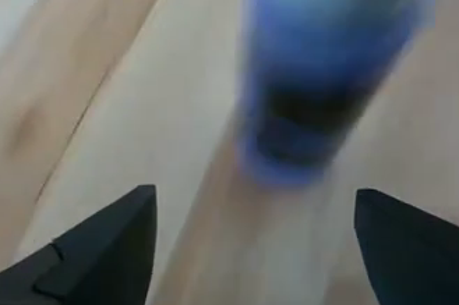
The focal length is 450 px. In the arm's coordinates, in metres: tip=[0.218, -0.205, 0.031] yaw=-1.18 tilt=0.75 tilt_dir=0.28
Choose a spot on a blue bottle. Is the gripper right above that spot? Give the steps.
Blue bottle: pixel (331, 39)
Spot straight below the gripper: (238, 229)
Offset right in the picture ≈ 0.007 m
Offset up in the picture ≈ 0.022 m
Picture right, in the arm's axes = (cos(yaw), sin(yaw)) = (cos(-1.18), sin(-1.18)) = (0.381, -0.925)
Picture up, in the arm's axes = (-sin(yaw), cos(yaw)) = (0.925, 0.381)
Move = offset right · picture right + offset up · picture up = 0.007 · (0.381, -0.925) + 0.022 · (0.925, 0.381) = (0.023, 0.002) m
Target = tip + move = (0.218, -0.205) + (0.023, 0.002) = (0.241, -0.203) m
Length of the move = √(0.023² + 0.002²) = 0.023 m
Lined up (within 0.02 m)? 0.023 ≥ 0.02, so no
